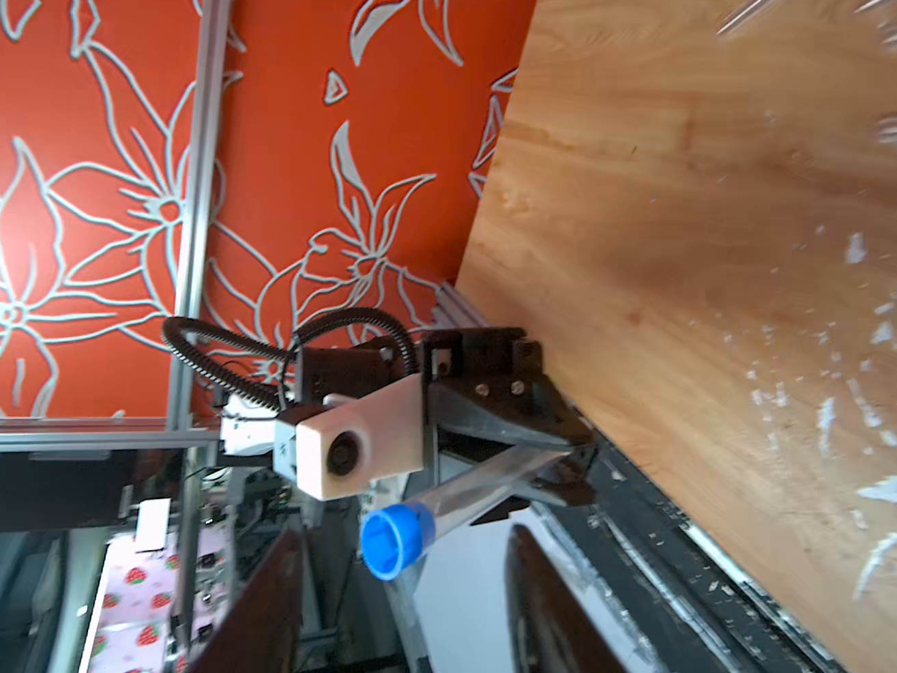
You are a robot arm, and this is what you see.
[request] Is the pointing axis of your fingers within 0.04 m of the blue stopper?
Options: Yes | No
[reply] Yes
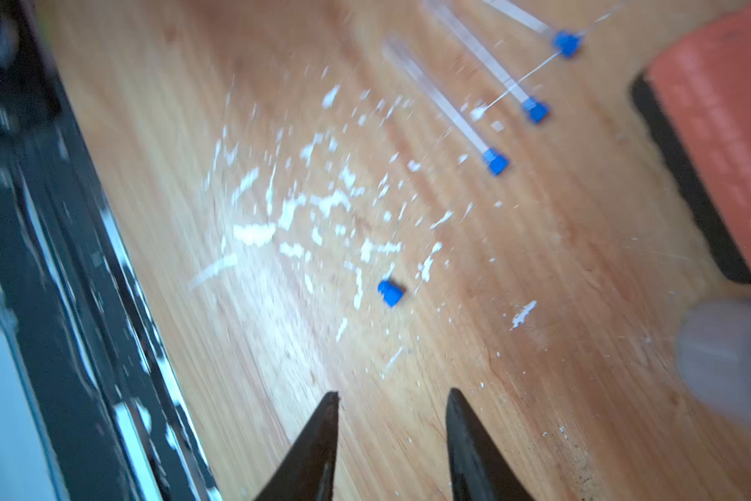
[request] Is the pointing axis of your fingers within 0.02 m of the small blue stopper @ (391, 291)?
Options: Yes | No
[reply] No
